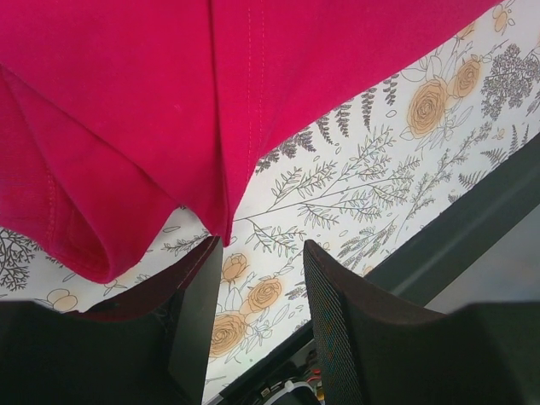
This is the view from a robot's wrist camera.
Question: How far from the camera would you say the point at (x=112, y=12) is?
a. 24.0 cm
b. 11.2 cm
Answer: b.

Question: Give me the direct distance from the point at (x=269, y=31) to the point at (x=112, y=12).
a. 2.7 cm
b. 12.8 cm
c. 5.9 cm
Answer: c.

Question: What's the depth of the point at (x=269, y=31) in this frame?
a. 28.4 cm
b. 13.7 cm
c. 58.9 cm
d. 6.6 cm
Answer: b.

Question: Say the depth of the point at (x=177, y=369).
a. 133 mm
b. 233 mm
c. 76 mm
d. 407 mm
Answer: c.

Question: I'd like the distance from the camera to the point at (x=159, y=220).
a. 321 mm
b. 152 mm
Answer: b.

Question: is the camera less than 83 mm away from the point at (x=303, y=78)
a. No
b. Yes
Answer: a.

